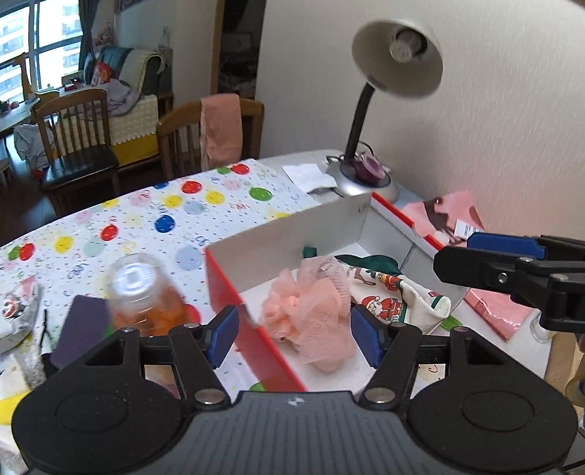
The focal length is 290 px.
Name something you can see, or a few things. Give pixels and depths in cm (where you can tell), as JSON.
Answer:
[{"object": "pink mesh pouf", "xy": [305, 313]}, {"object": "balloon-print tablecloth", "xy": [163, 207], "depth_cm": 49.5}, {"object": "Christmas-print cloth", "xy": [394, 292], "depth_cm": 29.3}]

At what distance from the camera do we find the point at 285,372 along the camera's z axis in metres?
0.213

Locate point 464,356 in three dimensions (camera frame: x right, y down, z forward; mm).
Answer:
(48, 33, 65)

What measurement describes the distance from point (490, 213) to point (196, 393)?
0.705 m

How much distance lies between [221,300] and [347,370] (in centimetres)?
16.7

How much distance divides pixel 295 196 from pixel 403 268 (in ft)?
0.840

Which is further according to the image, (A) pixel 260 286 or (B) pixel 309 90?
(B) pixel 309 90

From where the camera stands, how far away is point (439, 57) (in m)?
0.284

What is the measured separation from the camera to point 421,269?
38.1 centimetres

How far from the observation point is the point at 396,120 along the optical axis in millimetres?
669

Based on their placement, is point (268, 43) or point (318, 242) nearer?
point (318, 242)

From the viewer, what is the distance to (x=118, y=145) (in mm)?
1461

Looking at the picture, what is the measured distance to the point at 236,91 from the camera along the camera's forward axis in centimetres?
283.5

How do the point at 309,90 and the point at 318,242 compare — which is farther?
the point at 309,90

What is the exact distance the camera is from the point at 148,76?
146.2 centimetres

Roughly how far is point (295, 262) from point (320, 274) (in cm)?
9.8

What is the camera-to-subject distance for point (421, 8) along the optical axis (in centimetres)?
46.7

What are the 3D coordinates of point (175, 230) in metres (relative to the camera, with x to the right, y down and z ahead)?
(-0.195, -0.012, 0.456)
